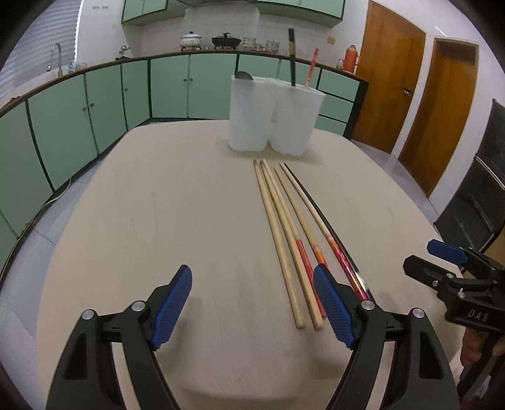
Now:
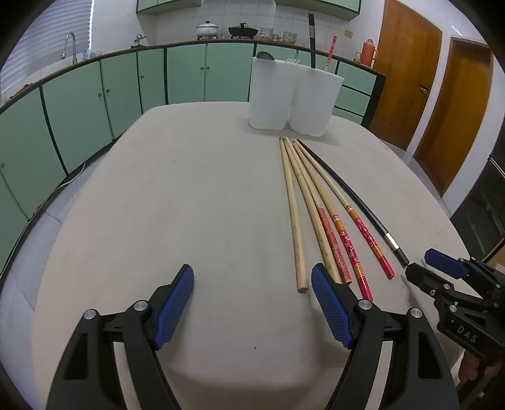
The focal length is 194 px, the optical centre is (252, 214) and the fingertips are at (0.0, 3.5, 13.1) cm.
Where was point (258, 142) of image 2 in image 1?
[237, 166]
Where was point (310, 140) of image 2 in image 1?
[291, 160]
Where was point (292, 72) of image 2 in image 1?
[271, 91]
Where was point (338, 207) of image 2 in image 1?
[318, 237]
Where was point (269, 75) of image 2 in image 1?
[248, 95]
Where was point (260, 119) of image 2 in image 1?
[239, 141]
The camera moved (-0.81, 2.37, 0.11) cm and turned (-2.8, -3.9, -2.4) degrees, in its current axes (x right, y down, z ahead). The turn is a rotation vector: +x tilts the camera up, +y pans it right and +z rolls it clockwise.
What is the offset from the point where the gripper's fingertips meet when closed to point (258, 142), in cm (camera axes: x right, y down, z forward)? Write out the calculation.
Match in image 1: (237, 166)
Lens distortion: too large to triangulate
Depth: about 26.9 cm
Right of the camera: about 0.9 cm
Down from the camera: about -10.5 cm
From the fingertips = (right, down, depth) - fingertips = (0.9, -10.5, 26.9) - (0.0, 3.5, 13.1) = (0.9, -14.0, 13.8) cm
Between the fingers? no
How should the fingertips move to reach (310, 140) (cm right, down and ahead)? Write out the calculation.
Match in image 1: (291, 160)
Lens distortion: too large to triangulate
Depth: about 29.9 cm
Right of the camera: about 9.7 cm
Down from the camera: about -12.5 cm
From the fingertips = (right, down, depth) - fingertips = (9.7, -12.5, 29.9) - (0.0, 3.5, 13.1) = (9.7, -16.0, 16.8) cm
Between the fingers? no
